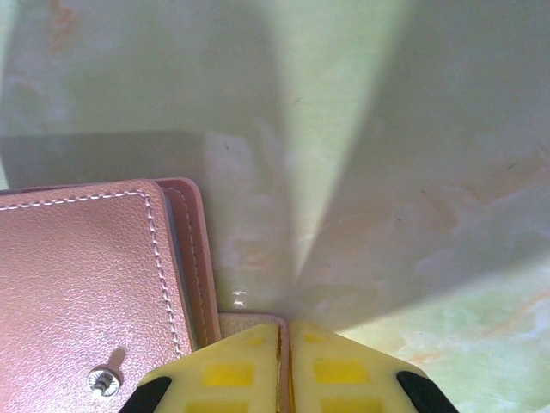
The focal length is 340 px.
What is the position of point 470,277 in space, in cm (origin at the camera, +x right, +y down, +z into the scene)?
(4.8, 1.8, 8.3)

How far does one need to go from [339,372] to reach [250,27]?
8.0cm

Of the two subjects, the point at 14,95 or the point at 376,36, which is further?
the point at 14,95

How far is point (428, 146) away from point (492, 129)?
0.014m

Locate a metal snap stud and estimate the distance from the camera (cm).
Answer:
[104, 379], 9.0 cm

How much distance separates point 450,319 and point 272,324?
46 millimetres

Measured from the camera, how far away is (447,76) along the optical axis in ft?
0.239

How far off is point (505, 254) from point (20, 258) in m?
0.120

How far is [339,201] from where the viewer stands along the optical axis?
84 millimetres

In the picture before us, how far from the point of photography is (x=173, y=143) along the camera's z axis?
0.089 metres

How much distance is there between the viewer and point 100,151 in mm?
94

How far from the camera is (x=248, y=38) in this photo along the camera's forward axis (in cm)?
7.9

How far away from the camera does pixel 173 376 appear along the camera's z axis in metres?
0.064

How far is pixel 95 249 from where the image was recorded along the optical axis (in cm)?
8.1

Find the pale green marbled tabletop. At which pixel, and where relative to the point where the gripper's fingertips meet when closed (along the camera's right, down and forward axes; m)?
(361, 129), offset (0.018, -0.055, -0.014)

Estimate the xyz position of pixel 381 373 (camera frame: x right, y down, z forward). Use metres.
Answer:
(0.020, 0.032, 0.063)

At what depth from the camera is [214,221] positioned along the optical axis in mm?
92
